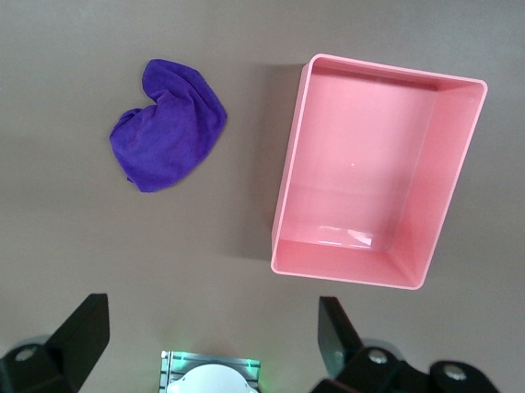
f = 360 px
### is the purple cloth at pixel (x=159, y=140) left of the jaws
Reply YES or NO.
YES.

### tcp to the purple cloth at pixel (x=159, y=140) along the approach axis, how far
39.9 cm.

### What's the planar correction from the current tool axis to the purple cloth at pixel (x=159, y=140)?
Left 11.1 cm and up 6.6 cm.

